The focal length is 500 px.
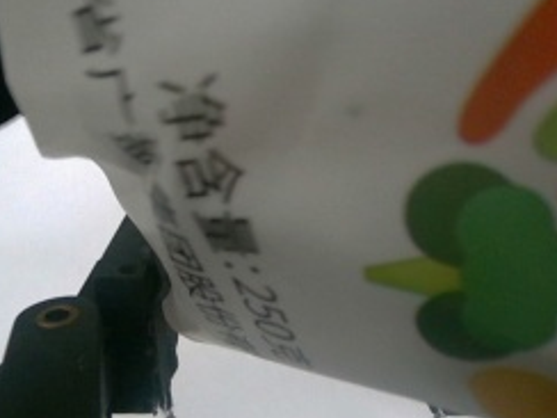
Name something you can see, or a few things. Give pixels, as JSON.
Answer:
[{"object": "white food packet", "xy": [396, 99]}]

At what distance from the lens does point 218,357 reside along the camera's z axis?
20.6 centimetres

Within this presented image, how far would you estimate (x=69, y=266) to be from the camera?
0.262 m

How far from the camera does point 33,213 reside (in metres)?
0.307

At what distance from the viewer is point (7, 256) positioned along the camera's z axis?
272 mm

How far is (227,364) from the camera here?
0.203 m

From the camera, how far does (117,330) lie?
80mm

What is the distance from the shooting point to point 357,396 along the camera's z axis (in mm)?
188
